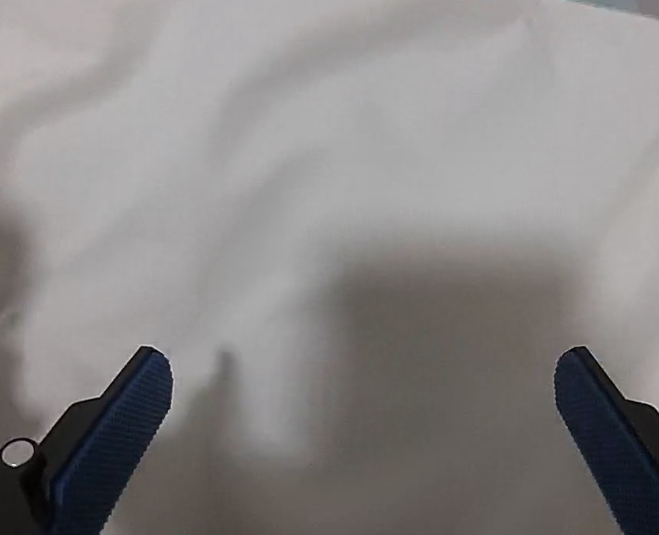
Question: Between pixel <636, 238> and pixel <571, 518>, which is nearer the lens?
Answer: pixel <571, 518>

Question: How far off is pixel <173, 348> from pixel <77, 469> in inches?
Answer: 3.7 inches

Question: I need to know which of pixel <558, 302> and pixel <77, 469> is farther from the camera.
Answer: pixel <558, 302>

